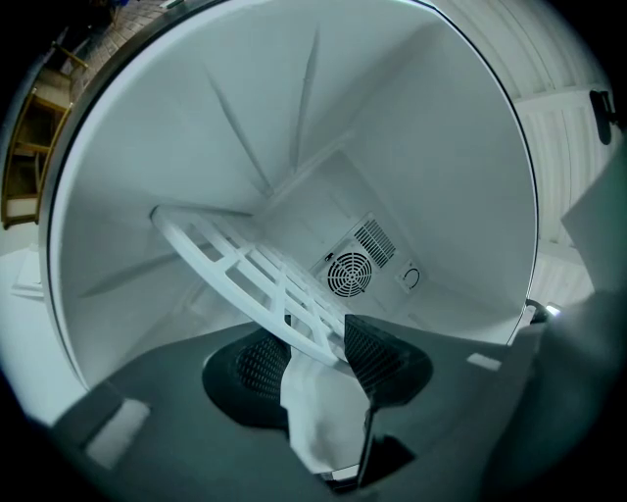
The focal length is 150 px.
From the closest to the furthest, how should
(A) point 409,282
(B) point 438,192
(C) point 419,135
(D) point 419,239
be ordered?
1. (C) point 419,135
2. (B) point 438,192
3. (D) point 419,239
4. (A) point 409,282

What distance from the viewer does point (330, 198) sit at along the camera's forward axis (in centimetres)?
22.4

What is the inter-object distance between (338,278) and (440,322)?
21.7 cm

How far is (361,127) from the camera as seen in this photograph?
0.502 feet

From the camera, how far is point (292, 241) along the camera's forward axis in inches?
8.90

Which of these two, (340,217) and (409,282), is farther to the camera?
(409,282)

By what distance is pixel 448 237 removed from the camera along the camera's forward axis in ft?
0.565

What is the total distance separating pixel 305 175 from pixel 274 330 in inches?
8.14

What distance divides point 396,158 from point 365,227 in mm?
119

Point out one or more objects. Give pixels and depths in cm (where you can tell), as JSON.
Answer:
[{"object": "shelf", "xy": [245, 265]}, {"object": "round fan grille", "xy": [350, 274], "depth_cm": 24.0}]

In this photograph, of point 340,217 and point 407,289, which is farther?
point 407,289

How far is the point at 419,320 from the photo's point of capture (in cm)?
24.6

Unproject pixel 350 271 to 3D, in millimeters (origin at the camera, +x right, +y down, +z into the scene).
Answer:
(58, 39, 240)

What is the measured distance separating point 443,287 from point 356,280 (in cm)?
20.4

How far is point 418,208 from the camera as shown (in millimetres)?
185

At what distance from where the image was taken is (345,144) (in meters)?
0.197

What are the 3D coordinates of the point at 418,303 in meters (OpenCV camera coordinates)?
(0.225, 0.122, 0.272)

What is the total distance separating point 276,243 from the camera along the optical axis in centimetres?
22.3
